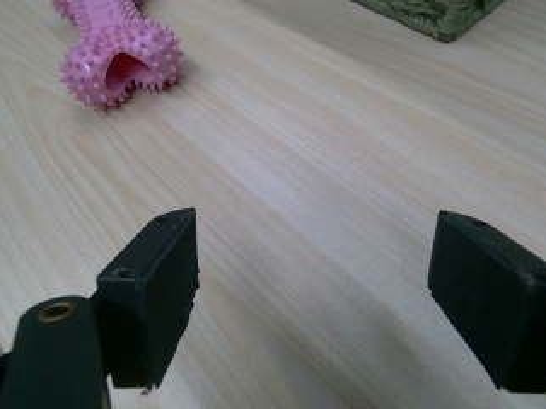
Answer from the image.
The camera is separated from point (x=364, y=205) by 14.9 cm.
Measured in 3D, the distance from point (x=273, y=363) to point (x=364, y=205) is 6.9 cm.
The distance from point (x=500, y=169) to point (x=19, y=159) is 22.0 cm.
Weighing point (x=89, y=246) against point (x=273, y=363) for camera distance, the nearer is point (x=273, y=363).
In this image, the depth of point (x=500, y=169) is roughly 14.9 cm.
